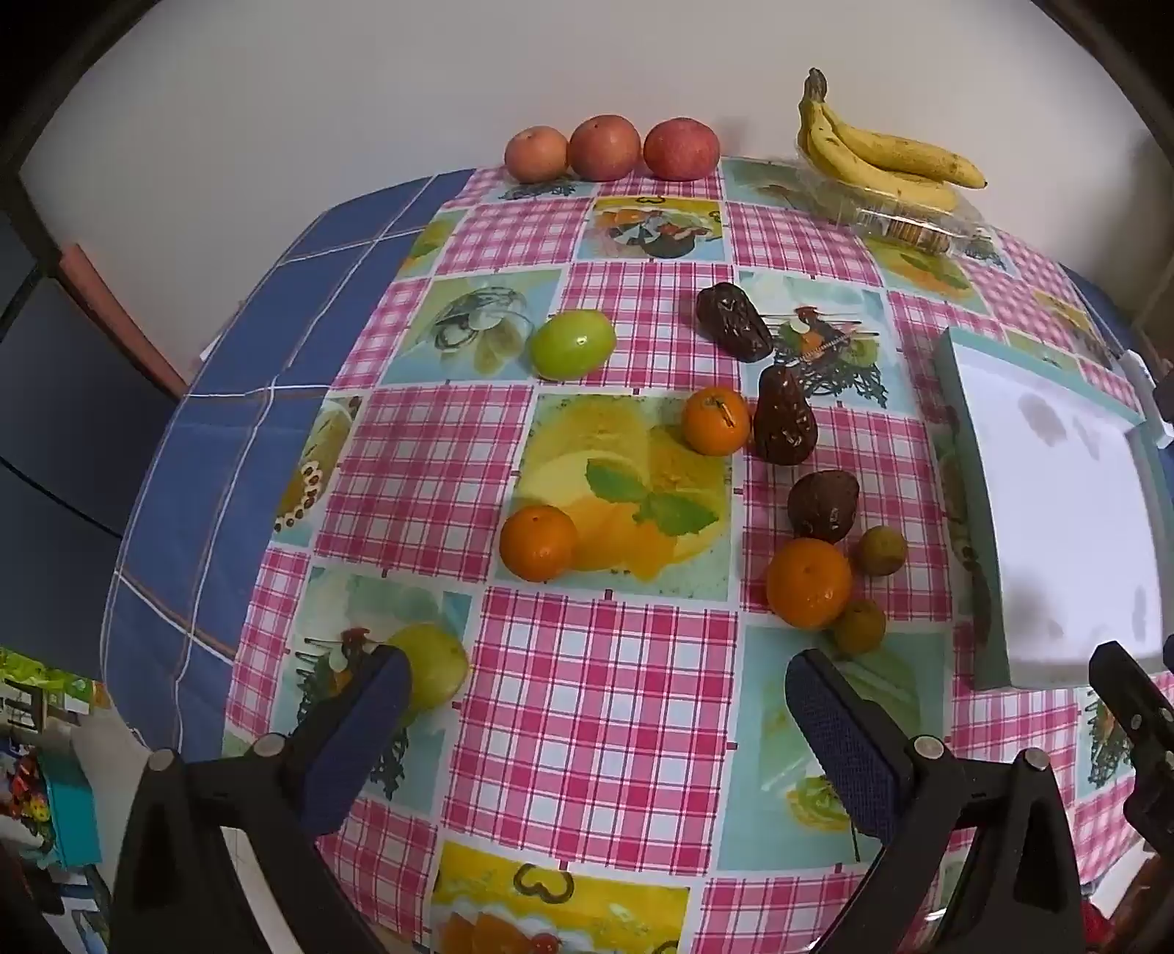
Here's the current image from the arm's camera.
**Question:** A gripper sweeps horizontally across the image from the right edge to the left edge. Which does it pass first, the orange at (808, 574) or the green fruit at (572, 343)?
**Answer:** The orange.

**Question:** Where would the orange at (808, 574) land, bottom or top, once the image is given a quarter-turn clockwise?
**Answer:** Bottom.

